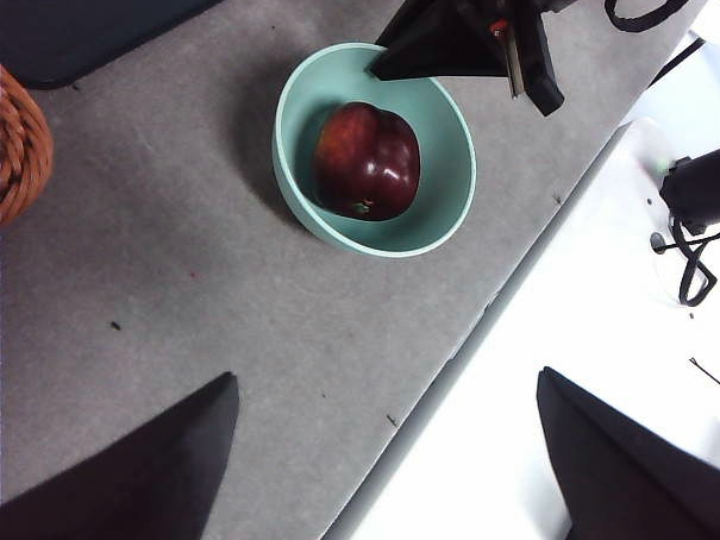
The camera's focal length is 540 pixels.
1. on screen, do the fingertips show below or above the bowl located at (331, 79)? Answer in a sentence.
The fingertips appear below the bowl located at (331, 79) in the photo.
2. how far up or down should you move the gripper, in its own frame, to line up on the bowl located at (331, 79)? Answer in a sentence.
For the arm to point straight at the bowl located at (331, 79), its up/down shift in the gripper frame is 5.7 cm up.
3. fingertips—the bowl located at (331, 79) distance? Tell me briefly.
Something like 22.9 cm.
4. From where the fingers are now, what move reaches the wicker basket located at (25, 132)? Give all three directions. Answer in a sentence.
Move the gripper 14.0 cm left, 4.2 cm up and 10.4 cm forward.
